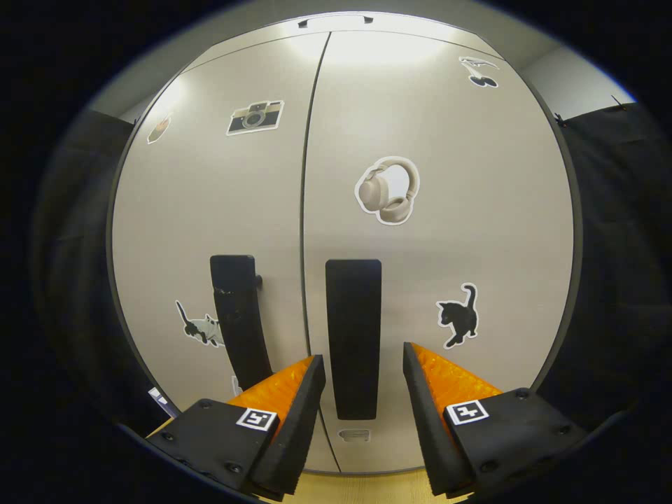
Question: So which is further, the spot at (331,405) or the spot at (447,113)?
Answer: the spot at (331,405)

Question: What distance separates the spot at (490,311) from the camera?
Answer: approximately 5.9 inches

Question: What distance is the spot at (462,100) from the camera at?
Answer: approximately 5.5 inches

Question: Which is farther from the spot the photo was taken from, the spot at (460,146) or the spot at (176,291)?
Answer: the spot at (176,291)

